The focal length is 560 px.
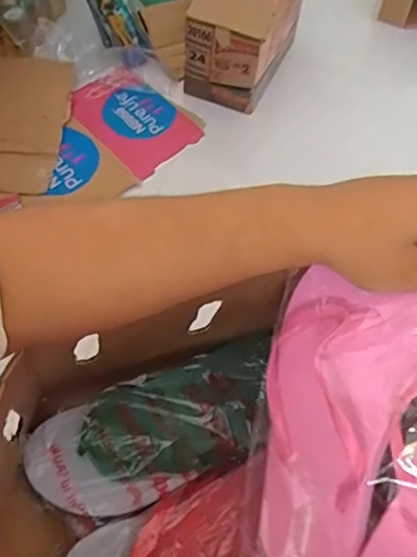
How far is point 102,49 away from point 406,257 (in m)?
1.432

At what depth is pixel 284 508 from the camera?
1.273 feet

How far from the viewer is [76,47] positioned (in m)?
1.538

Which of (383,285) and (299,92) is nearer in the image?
(383,285)

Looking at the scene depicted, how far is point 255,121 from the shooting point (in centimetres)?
229.2

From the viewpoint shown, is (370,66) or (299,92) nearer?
(370,66)

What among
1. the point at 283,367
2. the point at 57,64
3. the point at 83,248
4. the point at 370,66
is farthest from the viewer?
the point at 370,66

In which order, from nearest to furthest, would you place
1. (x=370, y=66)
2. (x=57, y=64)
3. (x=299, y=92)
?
(x=57, y=64) → (x=370, y=66) → (x=299, y=92)

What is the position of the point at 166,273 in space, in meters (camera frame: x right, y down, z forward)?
(-0.023, -0.003, 0.310)

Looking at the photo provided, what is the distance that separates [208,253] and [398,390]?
0.135 m

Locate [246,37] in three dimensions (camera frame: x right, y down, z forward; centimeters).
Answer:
(9.0, -57.6, 133.2)

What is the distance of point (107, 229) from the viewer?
1.005 ft

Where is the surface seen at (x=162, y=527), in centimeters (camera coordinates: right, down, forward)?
(-3.5, 19.1, 44.2)

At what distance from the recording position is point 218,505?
46.5 centimetres

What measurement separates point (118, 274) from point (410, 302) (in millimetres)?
173

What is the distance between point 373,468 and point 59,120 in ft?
4.355

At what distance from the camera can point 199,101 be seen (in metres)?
1.624

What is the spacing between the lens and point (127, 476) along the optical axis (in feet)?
1.489

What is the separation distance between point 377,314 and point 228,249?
10.6cm

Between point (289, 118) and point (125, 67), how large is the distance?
0.843m

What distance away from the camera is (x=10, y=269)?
29.3 centimetres

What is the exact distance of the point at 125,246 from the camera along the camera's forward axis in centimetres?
30.6
